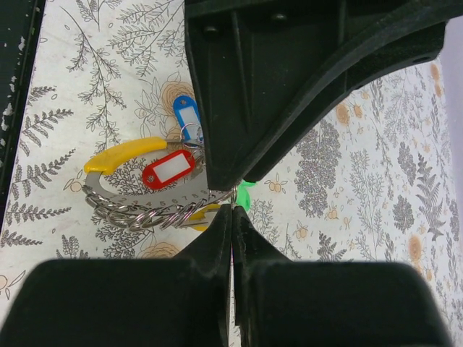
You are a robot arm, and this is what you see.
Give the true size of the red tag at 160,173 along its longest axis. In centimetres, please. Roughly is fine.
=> About 5cm.
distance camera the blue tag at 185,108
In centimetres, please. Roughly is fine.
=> Looks like 26cm.
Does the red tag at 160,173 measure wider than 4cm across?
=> no
